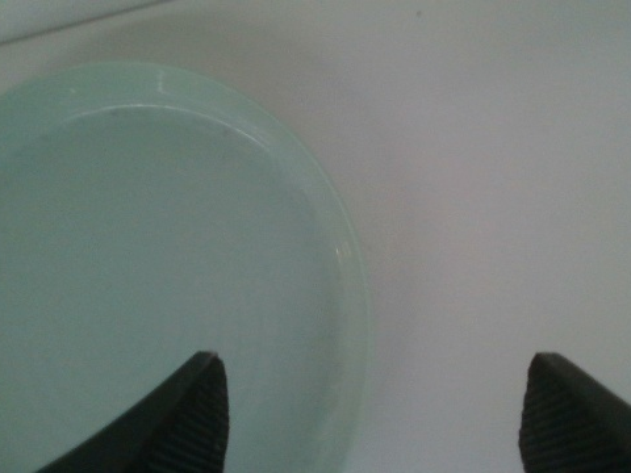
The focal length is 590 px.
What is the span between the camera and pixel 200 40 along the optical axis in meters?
0.227

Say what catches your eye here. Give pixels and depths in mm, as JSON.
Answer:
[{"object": "green bowl", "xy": [121, 264], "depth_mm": 222}]

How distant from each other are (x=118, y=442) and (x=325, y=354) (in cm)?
12.1

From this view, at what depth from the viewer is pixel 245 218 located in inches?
8.43

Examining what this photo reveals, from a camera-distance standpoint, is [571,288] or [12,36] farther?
[12,36]

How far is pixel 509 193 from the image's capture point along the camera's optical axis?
0.197 metres

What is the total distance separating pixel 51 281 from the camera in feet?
0.746

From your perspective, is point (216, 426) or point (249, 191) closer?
point (216, 426)

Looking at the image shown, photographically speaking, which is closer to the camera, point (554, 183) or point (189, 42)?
point (554, 183)

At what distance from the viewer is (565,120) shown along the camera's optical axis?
196 mm

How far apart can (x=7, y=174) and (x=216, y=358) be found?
16.7 cm

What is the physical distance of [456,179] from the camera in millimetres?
201

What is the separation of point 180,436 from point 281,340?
113mm

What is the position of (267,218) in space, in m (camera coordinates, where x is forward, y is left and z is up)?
(0.212, 0.017, 0.006)

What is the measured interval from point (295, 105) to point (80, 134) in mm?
84

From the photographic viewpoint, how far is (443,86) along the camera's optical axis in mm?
206

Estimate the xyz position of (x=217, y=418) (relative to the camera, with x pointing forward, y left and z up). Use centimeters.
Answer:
(11.2, 1.8, -3.4)

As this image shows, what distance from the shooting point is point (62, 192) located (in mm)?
231
